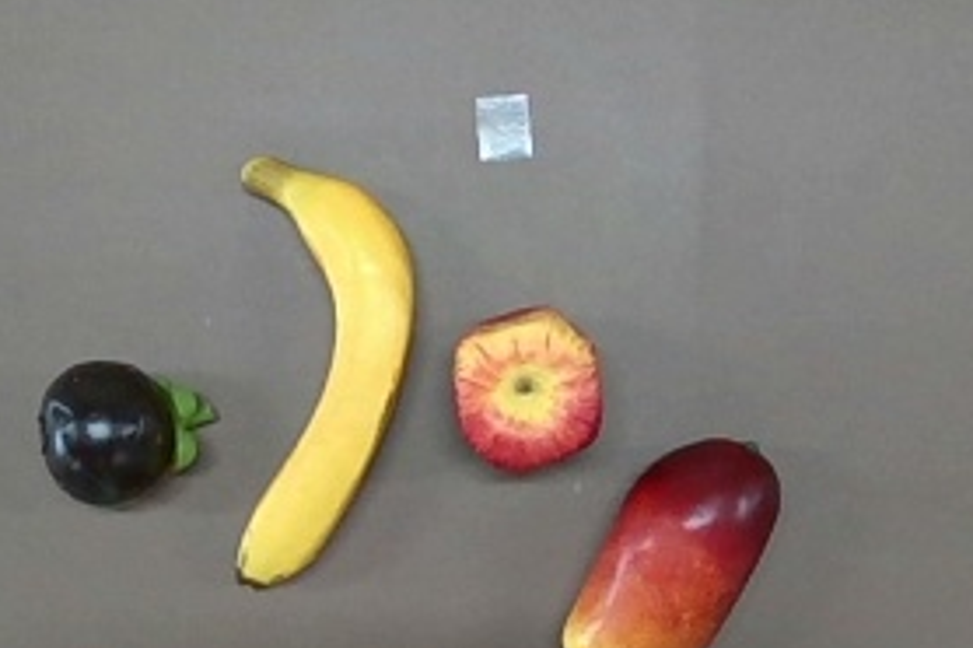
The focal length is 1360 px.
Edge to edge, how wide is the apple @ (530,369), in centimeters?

My estimate is 6.1 centimeters.

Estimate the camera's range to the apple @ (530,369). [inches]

Estimated at 22.2 inches.

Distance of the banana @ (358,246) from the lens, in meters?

Estimated at 0.594 meters.

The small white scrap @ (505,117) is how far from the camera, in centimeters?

I'd say 62.3 centimeters.

